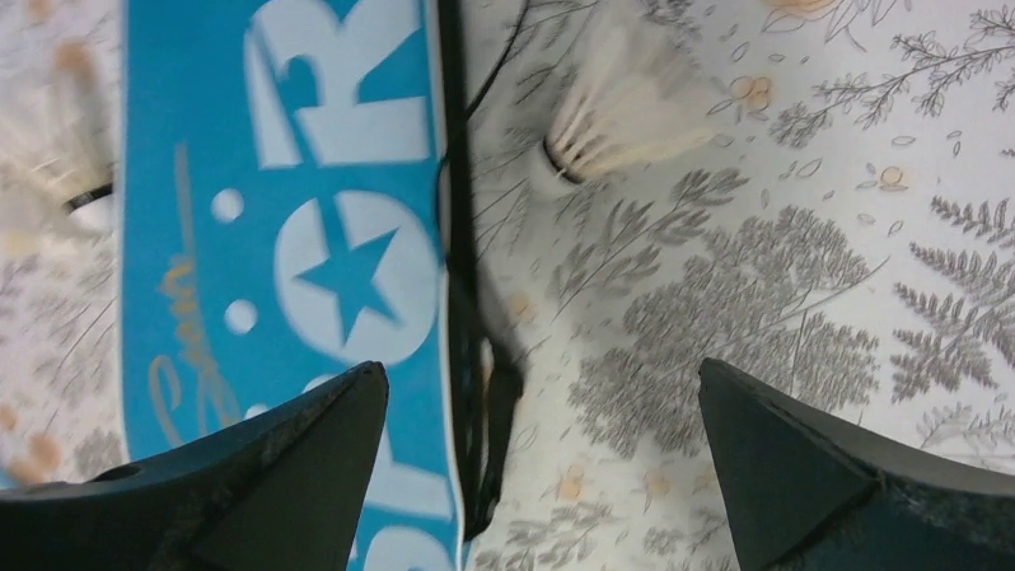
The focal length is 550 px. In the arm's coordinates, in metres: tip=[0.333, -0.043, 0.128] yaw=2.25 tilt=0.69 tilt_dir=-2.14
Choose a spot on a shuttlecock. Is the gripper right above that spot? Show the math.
Shuttlecock: at (631, 117)
Where the gripper would land: (610, 286)
Offset right in the image ≈ 0.012 m
Offset up in the image ≈ 0.075 m
Image right, in the arm's axes = (cos(yaw), sin(yaw)) = (cos(2.25), sin(2.25)) = (-0.628, 0.778)
Image up, in the arm's axes = (-sin(yaw), cos(yaw)) = (-0.778, -0.628)
Move = offset right · image right + offset up · image up = 0.012 · (-0.628, 0.778) + 0.075 · (-0.778, -0.628) = (-0.066, -0.038) m
Goal = tip + move = (0.333, -0.043) + (-0.066, -0.038) = (0.267, -0.081) m
Length of the move = √((-0.066)² + (-0.038)²) = 0.076 m
Lined up (within 0.02 m)? 0.076 ≥ 0.02, so no
